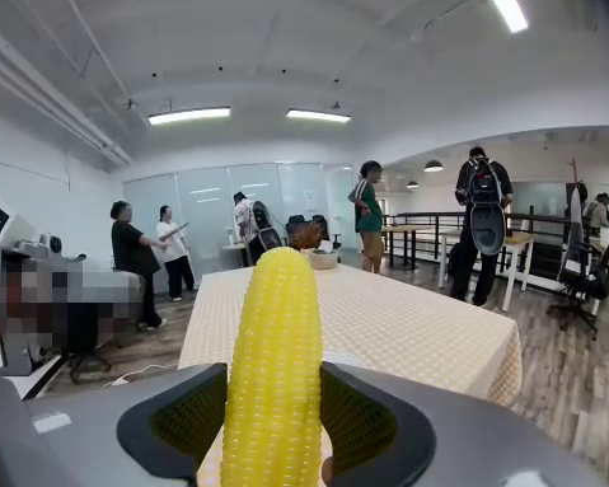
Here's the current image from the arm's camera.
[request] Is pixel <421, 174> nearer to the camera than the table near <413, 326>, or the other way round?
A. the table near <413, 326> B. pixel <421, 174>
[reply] A
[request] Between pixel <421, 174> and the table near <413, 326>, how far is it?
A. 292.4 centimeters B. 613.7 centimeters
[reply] B
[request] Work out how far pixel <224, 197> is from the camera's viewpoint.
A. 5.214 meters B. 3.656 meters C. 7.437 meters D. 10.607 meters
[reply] B
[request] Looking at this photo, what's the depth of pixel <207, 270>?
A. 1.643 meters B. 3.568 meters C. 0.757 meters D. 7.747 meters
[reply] B
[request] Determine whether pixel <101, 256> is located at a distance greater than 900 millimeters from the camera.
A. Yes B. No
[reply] A
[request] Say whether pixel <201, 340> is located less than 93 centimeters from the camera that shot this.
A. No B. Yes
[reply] B
